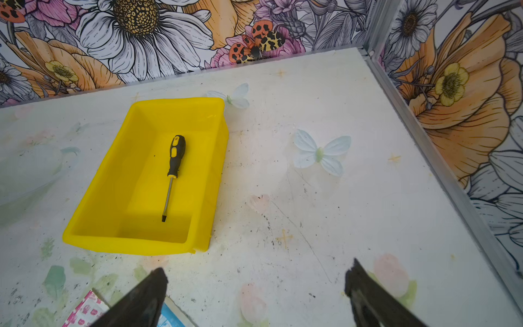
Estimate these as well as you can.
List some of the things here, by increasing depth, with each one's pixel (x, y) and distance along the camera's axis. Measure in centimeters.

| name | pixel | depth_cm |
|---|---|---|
| pink patterned card | [92, 307] | 25.2 |
| yellow plastic bin | [120, 211] | 29.4 |
| black and yellow screwdriver | [178, 146] | 33.9 |

